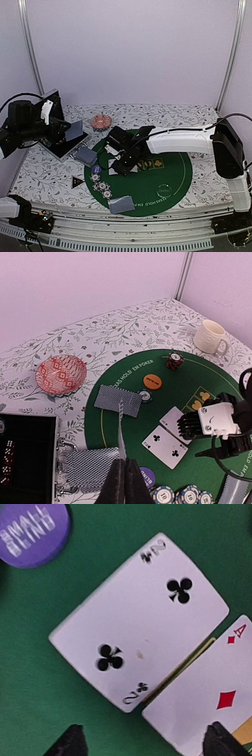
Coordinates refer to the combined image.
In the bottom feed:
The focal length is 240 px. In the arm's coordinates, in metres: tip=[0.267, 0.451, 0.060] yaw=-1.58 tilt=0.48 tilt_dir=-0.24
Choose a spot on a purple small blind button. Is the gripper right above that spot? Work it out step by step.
Purple small blind button: at (30, 526)
Spot straight below the gripper: (137, 708)
Error right in the image ≈ -0.057 m
Error up in the image ≈ 0.101 m
Image right, in the arm's axes = (cos(yaw), sin(yaw)) = (cos(-1.58), sin(-1.58)) = (-0.009, -1.000)
Image up, in the arm's axes = (-sin(yaw), cos(yaw)) = (1.000, -0.009)
Move = error right · image right + error up · image up = -0.057 · (-0.009, -1.000) + 0.101 · (1.000, -0.009) = (0.102, 0.056) m
Target = tip + move = (0.267, 0.451) + (0.102, 0.056) = (0.369, 0.507) m
Length of the move = √(0.102² + 0.056²) = 0.116 m
Lined up (within 0.02 m)? 0.116 ≥ 0.02, so no
